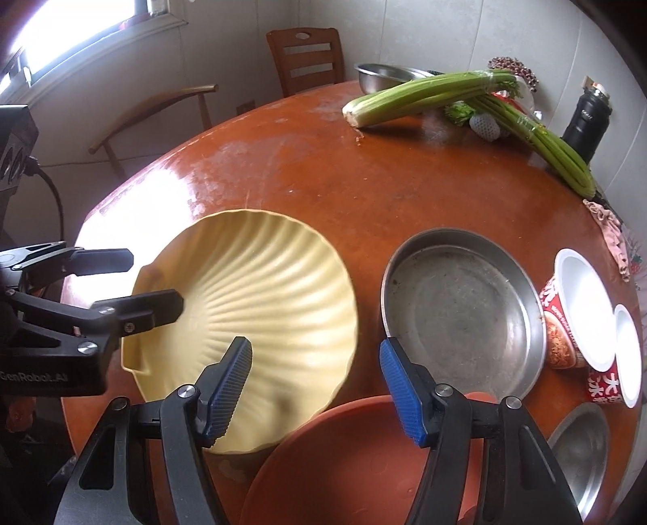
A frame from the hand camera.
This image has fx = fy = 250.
Give an estimate of the distance between the yellow shell-shaped plate at 259,295 and the steel round pan at 461,311. Use inches.
Answer:
5.6 inches
Give me the depth of pixel 288,269. Use inches.
Answer:
6.3 inches
Which one's further back, the yellow shell-shaped plate at 259,295 or the orange plate at 344,456?
Answer:
The yellow shell-shaped plate
I'd like the distance from the camera to pixel 180,377. Use inches.
Answer:
4.9 inches
